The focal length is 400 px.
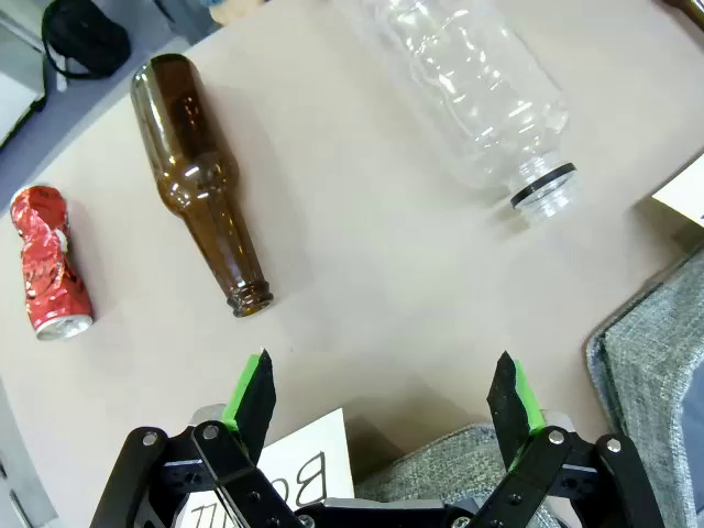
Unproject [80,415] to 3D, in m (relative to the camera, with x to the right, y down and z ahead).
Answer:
(-0.241, 0.113, 0.271)

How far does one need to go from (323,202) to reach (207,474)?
0.645 ft

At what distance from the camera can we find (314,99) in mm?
266

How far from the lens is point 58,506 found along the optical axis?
0.879 ft

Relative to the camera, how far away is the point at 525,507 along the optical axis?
68 mm

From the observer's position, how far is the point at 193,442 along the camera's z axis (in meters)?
0.090

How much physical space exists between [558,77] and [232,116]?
0.247 m

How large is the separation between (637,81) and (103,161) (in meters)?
0.455

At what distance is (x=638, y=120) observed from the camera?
22.8 cm

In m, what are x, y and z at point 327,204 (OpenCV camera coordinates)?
(-0.022, -0.053, 0.256)

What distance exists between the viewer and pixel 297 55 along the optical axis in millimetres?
273

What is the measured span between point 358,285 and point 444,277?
5.4 cm

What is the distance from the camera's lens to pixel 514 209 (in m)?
0.237

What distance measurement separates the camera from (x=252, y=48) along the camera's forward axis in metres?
0.280

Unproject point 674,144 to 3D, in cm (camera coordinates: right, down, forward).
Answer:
(24.1, -10.7, 22.2)

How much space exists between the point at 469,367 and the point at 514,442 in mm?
127

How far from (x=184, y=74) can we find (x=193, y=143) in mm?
65

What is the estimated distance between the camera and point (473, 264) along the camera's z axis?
23.8cm
